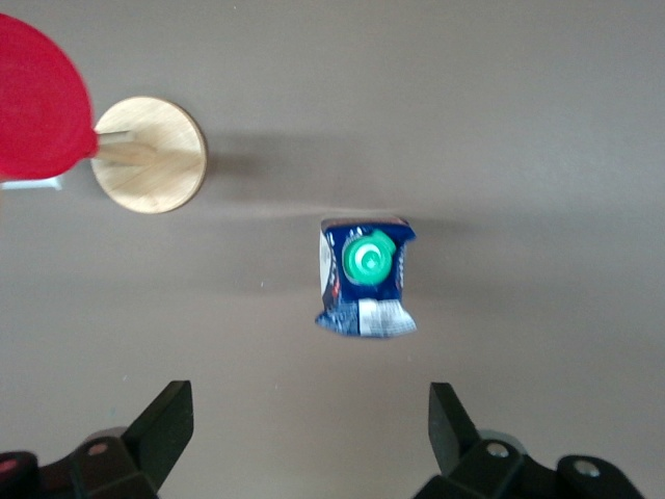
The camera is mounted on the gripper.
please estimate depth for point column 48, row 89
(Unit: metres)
Roughly 0.174 m from the viewpoint.
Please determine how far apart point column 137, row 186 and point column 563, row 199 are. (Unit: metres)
~0.476 m
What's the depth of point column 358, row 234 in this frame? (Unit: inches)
It's about 10.5 in away.
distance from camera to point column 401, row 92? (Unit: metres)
I'd estimate 0.433 m.
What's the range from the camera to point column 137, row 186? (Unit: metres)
Looks like 0.441 m.
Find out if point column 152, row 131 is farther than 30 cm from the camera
Yes
